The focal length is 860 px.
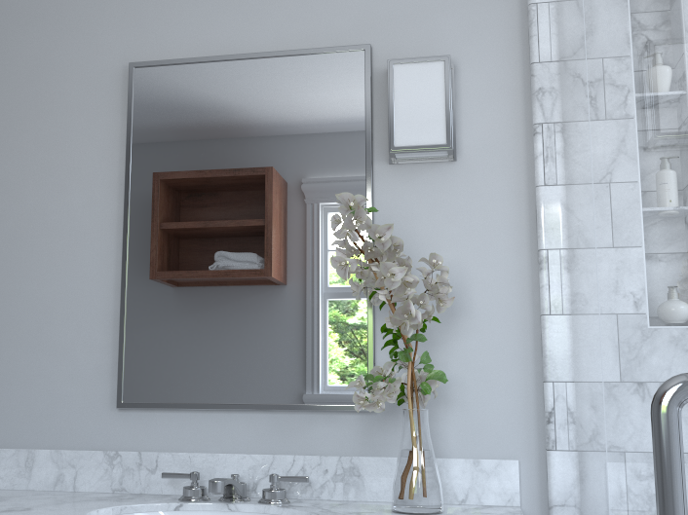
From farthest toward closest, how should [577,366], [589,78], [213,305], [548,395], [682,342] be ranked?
[589,78] → [577,366] → [682,342] → [213,305] → [548,395]

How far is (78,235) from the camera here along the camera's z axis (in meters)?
2.41

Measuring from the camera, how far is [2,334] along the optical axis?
240 cm

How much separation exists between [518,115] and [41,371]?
1.47 metres

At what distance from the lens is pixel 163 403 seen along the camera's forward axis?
2.27 meters

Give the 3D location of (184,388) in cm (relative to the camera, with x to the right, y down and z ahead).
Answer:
(-42, 35, 227)

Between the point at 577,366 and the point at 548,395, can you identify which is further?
the point at 577,366

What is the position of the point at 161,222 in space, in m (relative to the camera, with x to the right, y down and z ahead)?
(-0.50, -0.10, 2.35)

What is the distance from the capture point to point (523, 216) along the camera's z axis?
7.34 feet

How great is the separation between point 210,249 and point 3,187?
677 mm

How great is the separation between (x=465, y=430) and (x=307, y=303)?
510mm

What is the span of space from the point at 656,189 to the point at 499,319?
886 millimetres

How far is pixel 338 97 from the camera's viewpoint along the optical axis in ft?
7.64

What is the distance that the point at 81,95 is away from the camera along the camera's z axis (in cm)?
247

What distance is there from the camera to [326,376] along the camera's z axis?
2221 mm

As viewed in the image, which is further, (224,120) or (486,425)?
(224,120)

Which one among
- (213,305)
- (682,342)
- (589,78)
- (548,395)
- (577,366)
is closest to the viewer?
(548,395)

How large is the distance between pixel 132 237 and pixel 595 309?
144 cm

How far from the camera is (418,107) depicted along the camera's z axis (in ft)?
7.31

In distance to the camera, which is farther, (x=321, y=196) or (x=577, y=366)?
(x=577, y=366)

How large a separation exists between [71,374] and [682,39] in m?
2.24

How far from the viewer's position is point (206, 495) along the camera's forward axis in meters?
2.23

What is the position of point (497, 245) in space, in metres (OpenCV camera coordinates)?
(0.39, -0.03, 2.24)
